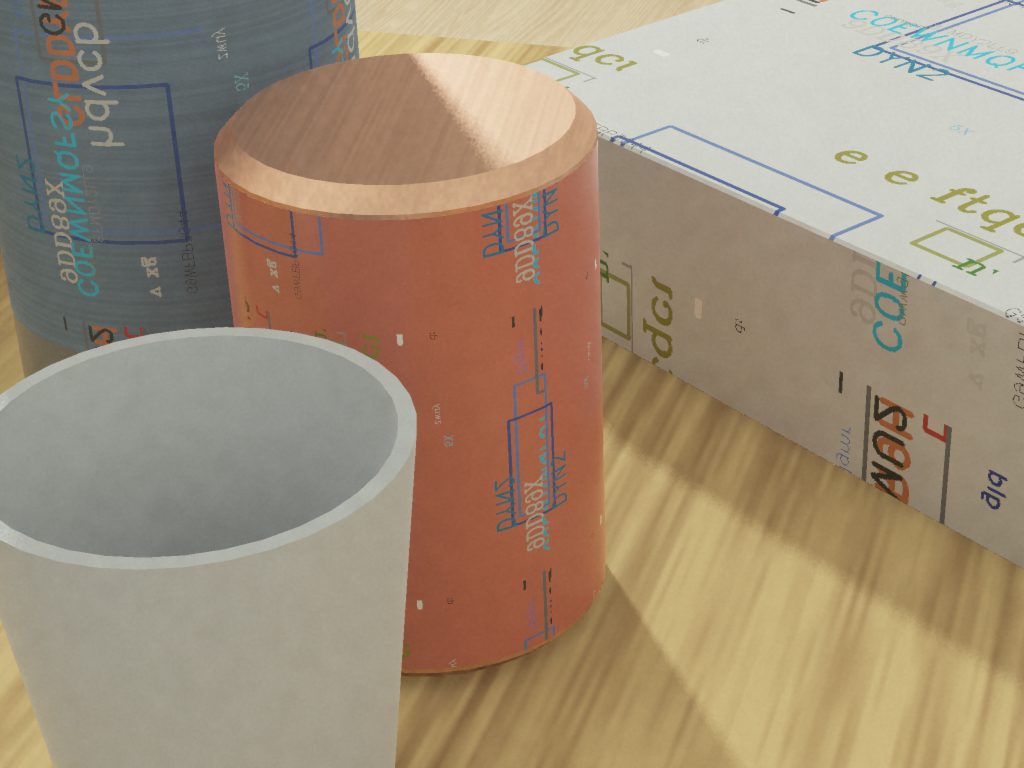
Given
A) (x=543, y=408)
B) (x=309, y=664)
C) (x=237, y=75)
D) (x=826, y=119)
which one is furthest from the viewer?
(x=826, y=119)

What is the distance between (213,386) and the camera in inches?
14.00

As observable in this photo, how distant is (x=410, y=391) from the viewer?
1.244ft

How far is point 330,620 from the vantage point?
12.19 inches

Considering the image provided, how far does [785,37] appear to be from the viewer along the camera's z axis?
1.852ft

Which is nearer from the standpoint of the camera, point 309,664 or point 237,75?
point 309,664

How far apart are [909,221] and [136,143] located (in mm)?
172

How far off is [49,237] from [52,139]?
2.5 cm

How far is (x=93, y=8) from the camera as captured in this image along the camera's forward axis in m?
0.415

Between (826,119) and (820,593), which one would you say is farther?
(826,119)

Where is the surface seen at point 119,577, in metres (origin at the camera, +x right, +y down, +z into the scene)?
(-0.056, 0.028, 0.293)

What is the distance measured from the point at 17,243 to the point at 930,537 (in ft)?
0.705

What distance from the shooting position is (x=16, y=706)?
41.4cm

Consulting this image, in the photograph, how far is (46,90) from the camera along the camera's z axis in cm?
42.8

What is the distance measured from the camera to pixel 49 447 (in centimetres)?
34.4

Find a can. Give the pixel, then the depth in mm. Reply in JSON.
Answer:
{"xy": [456, 300], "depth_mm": 371}

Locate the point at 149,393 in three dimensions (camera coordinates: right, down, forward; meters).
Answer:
(-0.063, 0.002, 0.354)

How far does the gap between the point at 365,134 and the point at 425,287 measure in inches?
1.38
